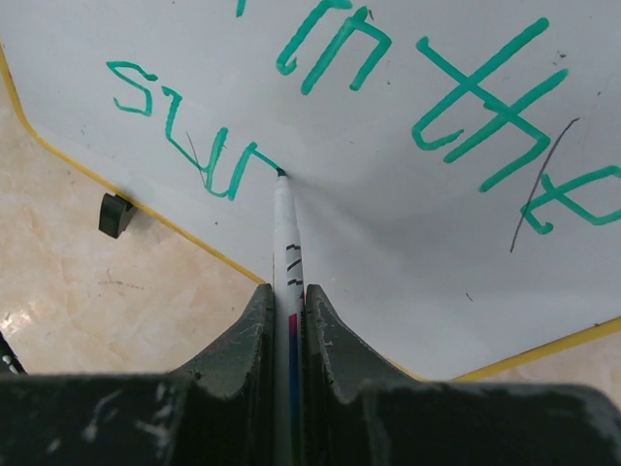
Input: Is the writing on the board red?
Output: No, the writing is green.
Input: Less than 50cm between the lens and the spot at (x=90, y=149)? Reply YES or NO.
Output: YES.
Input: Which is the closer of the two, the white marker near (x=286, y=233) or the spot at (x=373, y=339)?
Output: The white marker near (x=286, y=233).
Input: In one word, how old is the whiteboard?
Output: Unknown
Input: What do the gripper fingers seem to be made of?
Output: They seem to be made of black plastic or rubber.
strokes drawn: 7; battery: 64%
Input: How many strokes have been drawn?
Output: 7 strokes
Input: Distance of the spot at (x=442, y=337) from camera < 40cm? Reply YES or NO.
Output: YES.
